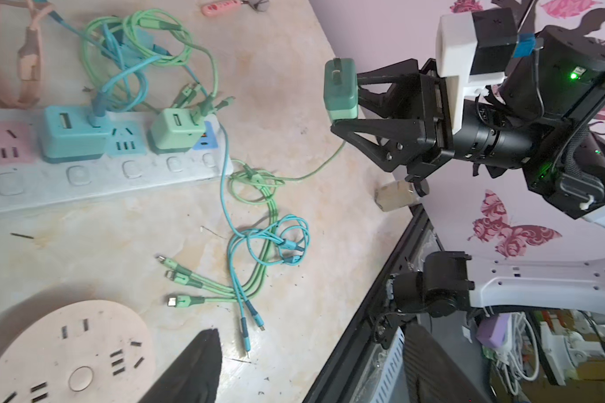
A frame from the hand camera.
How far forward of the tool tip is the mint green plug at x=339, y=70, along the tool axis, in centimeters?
20.4 centimeters.
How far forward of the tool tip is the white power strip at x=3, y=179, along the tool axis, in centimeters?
13.2 centimeters.
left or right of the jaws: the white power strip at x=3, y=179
Left.
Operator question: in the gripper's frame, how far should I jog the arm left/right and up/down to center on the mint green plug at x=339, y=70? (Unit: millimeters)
Right 26 millimeters / up 50 millimeters.
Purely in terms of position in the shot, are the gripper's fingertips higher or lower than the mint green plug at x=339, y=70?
Lower.
